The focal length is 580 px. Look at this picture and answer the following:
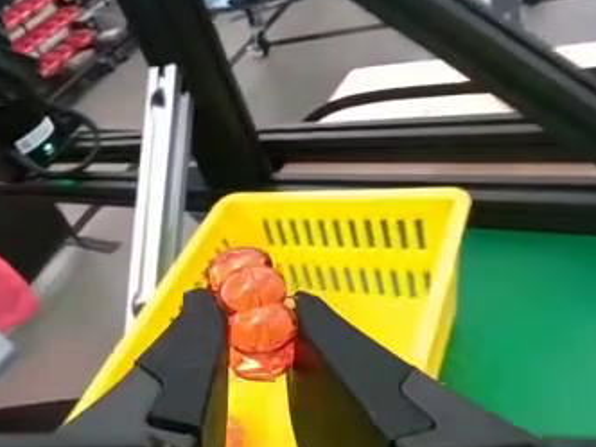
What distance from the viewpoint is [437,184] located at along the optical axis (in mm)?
293

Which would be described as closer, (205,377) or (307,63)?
(205,377)

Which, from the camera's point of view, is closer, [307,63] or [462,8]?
[462,8]

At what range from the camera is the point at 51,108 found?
0.491 metres

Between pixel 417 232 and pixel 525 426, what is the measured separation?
0.076 m

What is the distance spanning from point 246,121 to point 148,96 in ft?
0.193

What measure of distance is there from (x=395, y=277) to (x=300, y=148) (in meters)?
0.129

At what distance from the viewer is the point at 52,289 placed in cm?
187.6

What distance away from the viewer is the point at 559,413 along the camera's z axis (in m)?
0.210

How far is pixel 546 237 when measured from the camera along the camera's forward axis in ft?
0.886

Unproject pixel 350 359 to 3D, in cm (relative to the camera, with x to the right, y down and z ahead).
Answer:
(0.7, 1.8, 7.7)

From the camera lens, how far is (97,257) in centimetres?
194.1

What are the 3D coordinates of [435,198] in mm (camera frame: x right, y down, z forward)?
(49, -9, 223)

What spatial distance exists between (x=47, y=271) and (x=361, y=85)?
1.846 meters

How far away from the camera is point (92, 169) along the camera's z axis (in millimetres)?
464

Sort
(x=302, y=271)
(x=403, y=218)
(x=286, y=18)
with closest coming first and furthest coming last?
(x=403, y=218)
(x=302, y=271)
(x=286, y=18)

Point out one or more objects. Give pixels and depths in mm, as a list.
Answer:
- small orange pumpkin (262,341): 94 mm
- yellow tray (377,254): 246 mm

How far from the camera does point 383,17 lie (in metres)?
0.246
